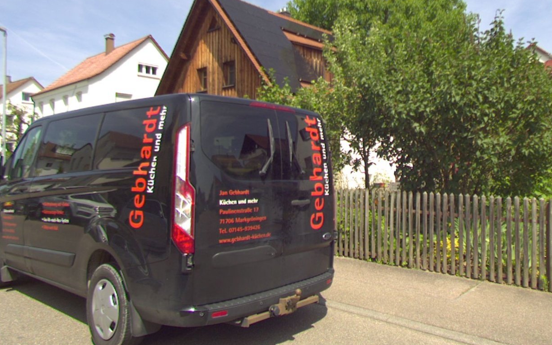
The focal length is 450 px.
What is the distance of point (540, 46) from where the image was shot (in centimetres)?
593

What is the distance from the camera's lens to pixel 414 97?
6182mm

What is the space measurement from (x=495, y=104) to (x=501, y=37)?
3.30ft

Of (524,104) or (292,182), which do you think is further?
(524,104)

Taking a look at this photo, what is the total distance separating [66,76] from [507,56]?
139 feet

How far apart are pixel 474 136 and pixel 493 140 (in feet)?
1.11

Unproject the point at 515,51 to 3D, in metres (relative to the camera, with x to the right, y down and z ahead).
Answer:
(3.39, -1.66, 5.96)

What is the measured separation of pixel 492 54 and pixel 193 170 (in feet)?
17.0

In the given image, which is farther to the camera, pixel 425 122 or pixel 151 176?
pixel 425 122

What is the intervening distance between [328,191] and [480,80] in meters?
2.84

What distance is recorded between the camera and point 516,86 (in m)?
5.64

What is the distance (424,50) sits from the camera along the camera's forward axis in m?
7.51

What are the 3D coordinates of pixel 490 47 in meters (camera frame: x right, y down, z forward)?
(3.14, -1.78, 6.20)

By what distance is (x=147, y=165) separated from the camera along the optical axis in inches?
129

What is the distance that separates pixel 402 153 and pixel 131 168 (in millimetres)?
4410

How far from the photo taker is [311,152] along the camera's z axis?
12.7 feet

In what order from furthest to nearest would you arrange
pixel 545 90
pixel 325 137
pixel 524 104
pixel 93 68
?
pixel 93 68, pixel 524 104, pixel 545 90, pixel 325 137

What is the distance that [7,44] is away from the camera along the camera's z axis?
702 inches

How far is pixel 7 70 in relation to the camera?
58.6 feet

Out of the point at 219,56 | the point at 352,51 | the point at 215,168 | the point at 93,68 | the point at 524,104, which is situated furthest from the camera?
the point at 93,68

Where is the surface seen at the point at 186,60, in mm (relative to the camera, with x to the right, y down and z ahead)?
(-4455, -5538, 23287)

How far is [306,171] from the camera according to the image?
149 inches
